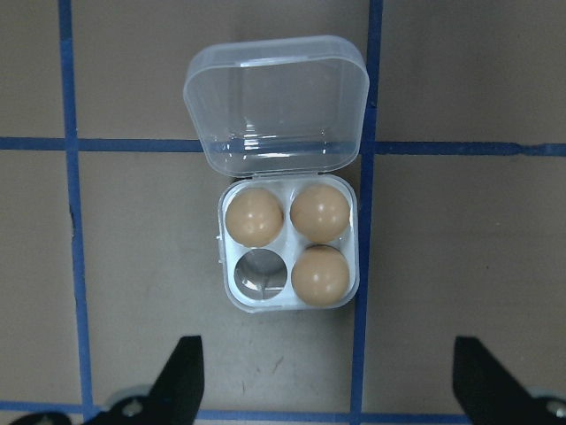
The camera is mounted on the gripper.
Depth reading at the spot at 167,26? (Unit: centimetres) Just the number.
31.1
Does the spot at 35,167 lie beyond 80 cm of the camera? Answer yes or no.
No.
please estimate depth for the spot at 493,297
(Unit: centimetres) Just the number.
34.0
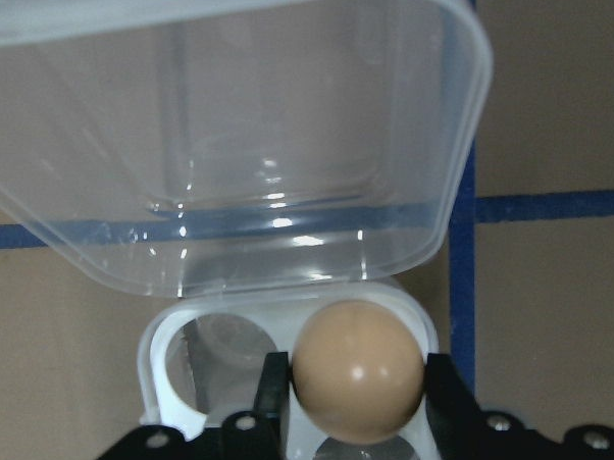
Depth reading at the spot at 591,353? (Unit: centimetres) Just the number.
18.6
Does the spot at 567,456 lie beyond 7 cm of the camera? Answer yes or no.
Yes.
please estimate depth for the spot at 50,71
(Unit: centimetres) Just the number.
17.5
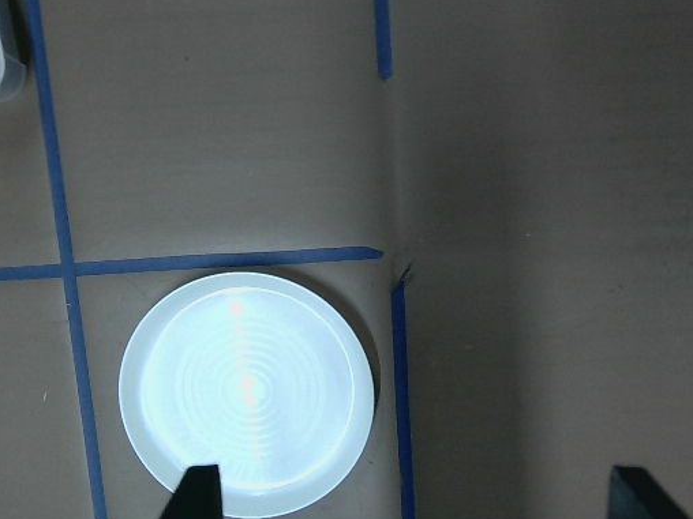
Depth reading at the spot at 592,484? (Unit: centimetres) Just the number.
46.4
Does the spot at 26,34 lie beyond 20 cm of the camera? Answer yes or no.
Yes.
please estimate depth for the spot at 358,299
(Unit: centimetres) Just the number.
45.2
